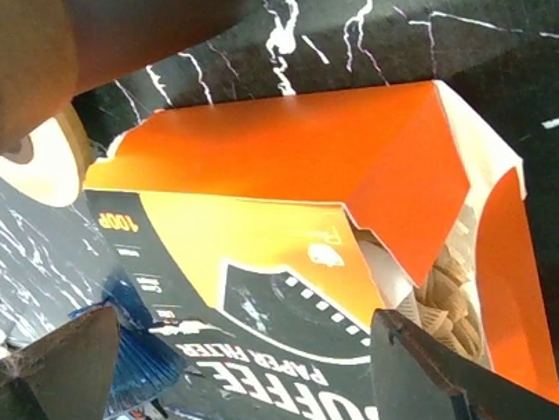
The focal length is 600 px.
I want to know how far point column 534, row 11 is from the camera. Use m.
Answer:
0.147 metres.
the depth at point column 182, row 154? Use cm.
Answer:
20.8 centimetres.
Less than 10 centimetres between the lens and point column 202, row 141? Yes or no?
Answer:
No.
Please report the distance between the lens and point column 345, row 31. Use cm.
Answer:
18.2 centimetres.
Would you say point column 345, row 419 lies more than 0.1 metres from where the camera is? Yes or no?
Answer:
Yes.
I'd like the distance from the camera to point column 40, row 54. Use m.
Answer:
0.125 metres.
